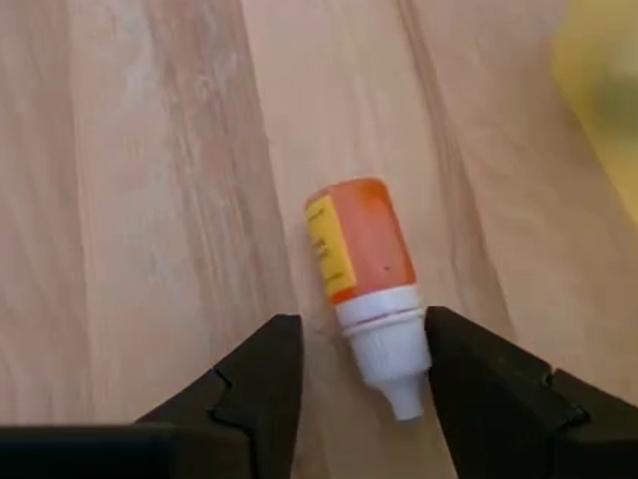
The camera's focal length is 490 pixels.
the camera and the orange dropper bottle @ (359, 255) less than 160 mm apart? Reply YES or NO.
Answer:
YES.
In the actual world, the spot at (279, 282) is how far from the orange dropper bottle @ (359, 255)? Use a full sentence.
Answer:
The straight-line distance between the spot at (279, 282) and the orange dropper bottle @ (359, 255) is 22 mm.
Find the distance between the spot at (572, 173) and the camera. Use a full sentence.
Answer:
Along the camera's viewing axis, the spot at (572, 173) is 118 mm out.
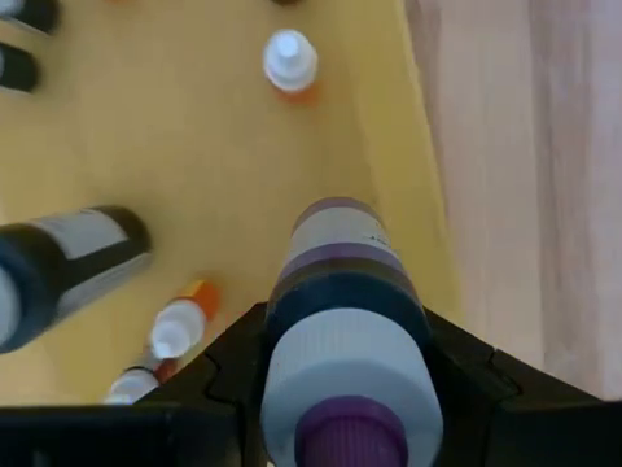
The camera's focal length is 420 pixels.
the camera and the large dark bottle @ (16, 280) less than 66 mm apart? Reply YES or NO.
Answer:
NO.
In the actual world, the purple-capped bottle @ (346, 323) is how far from the spot at (283, 162)? Use a full sentence.
Answer:
The straight-line distance between the purple-capped bottle @ (346, 323) and the spot at (283, 162) is 116 mm.
Find the distance between the spot at (550, 204) and the camera. Use a full sentence.
Answer:
Along the camera's viewing axis, the spot at (550, 204) is 175 mm out.
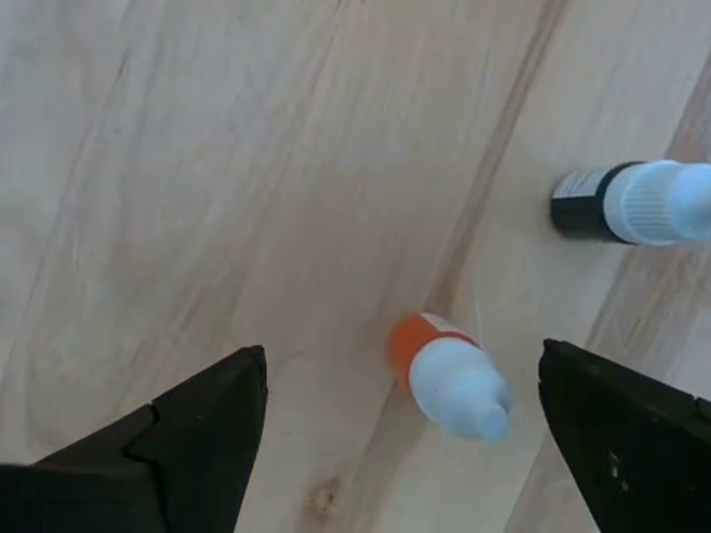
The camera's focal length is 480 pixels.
the camera and the orange-bodied bottle @ (448, 376) less than 200 mm apart? Reply YES or NO.
Answer:
YES.
In the actual world, the dark-bodied bottle @ (648, 200) is how far from the orange-bodied bottle @ (448, 376)? Use a full sentence.
Answer:
The straight-line distance between the dark-bodied bottle @ (648, 200) and the orange-bodied bottle @ (448, 376) is 55 mm.
Find the distance between the dark-bodied bottle @ (648, 200) and the camera. Use a full sentence.
Answer:
Along the camera's viewing axis, the dark-bodied bottle @ (648, 200) is 99 mm out.
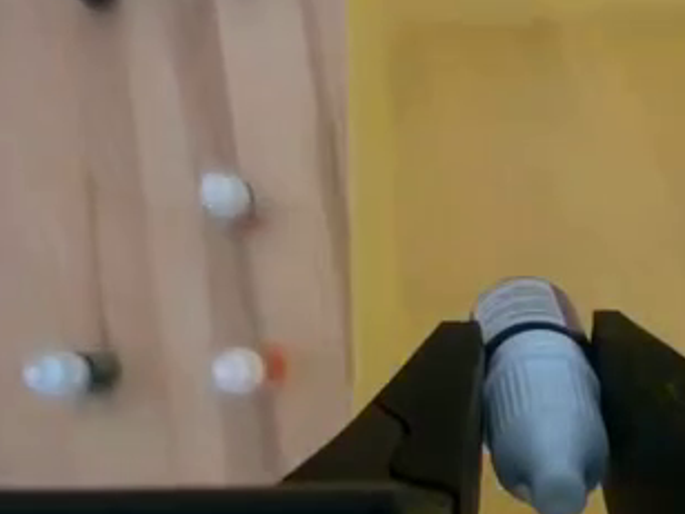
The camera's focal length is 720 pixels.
the camera and the yellow tray @ (594, 125) less than 710 mm apart? Reply YES or NO.
Answer:
YES.
In the actual world, the spot at (1, 90) is how far from the yellow tray @ (594, 125)? Use a full sentence.
Answer:
The straight-line distance between the spot at (1, 90) and the yellow tray @ (594, 125) is 282 mm.
Find the distance between the spot at (448, 147) and the camera. Use a full sentence.
Answer:
Along the camera's viewing axis, the spot at (448, 147) is 320 mm out.
